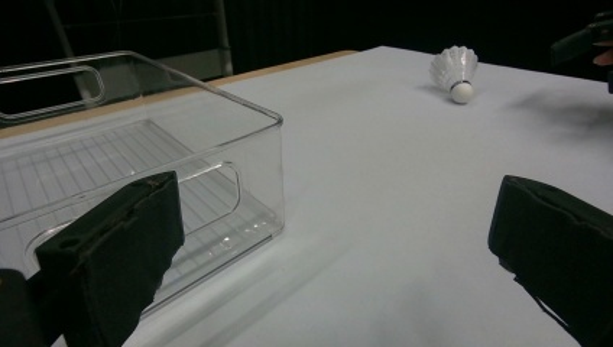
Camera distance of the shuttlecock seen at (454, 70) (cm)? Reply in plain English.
Around 41.4 centimetres.
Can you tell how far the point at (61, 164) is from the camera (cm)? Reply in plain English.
That's 28.0 centimetres.
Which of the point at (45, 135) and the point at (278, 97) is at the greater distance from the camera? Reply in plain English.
The farther one is the point at (278, 97).
